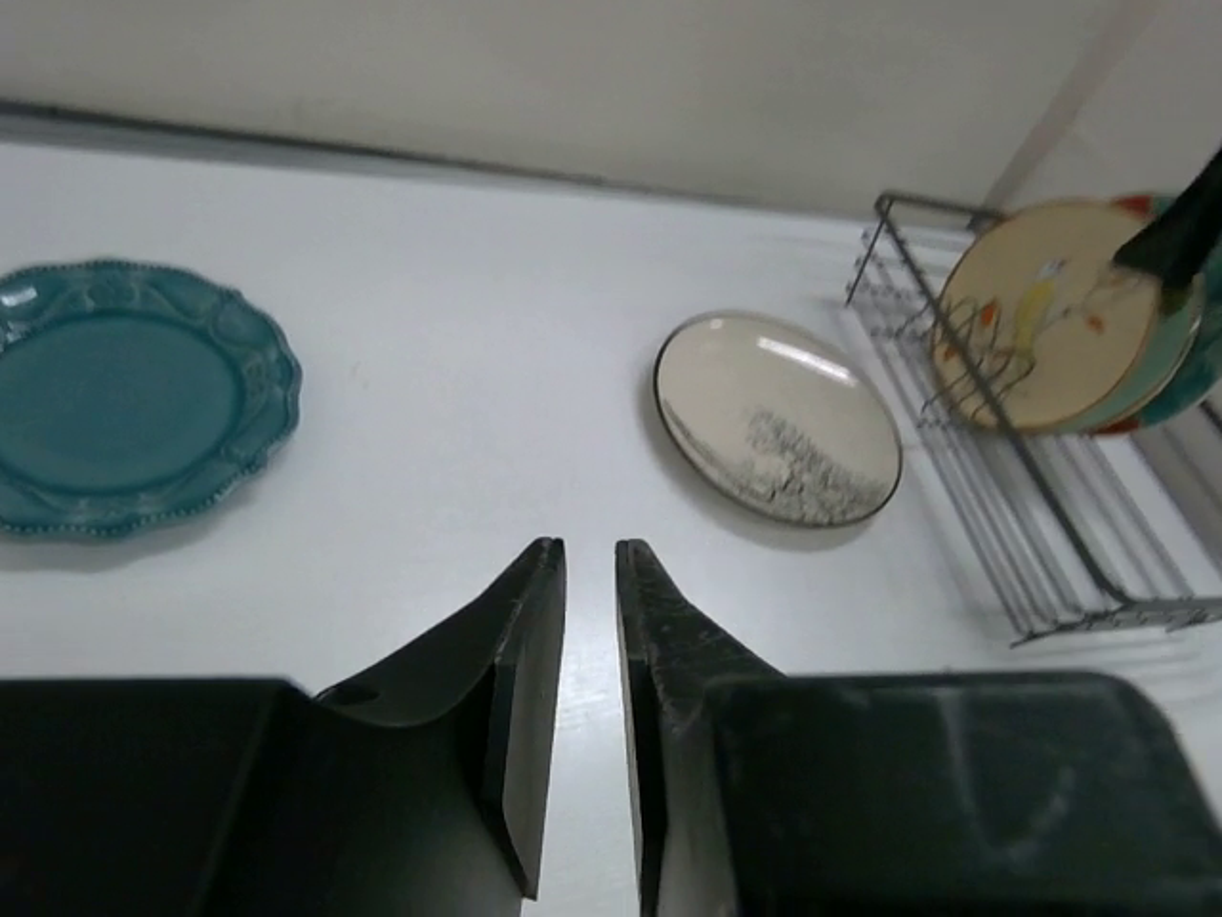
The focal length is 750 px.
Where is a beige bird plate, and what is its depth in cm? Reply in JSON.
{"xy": [1075, 339], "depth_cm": 59.9}
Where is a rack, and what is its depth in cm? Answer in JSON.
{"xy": [1093, 572], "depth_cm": 49.4}
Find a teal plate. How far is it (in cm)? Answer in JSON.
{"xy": [149, 390], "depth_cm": 44.4}
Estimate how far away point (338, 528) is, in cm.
43.8
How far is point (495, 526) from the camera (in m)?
0.47
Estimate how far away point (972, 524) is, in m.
0.61
